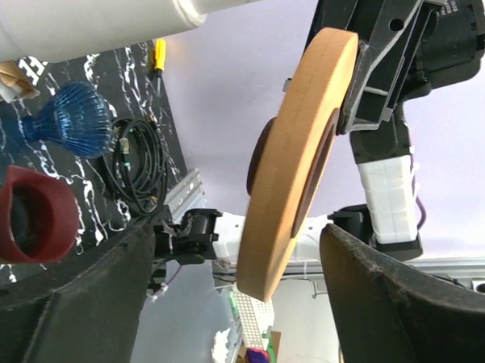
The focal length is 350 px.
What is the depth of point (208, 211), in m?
0.594
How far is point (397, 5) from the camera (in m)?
0.201
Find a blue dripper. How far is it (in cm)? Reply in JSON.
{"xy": [72, 123], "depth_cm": 40.9}
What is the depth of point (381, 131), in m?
0.336
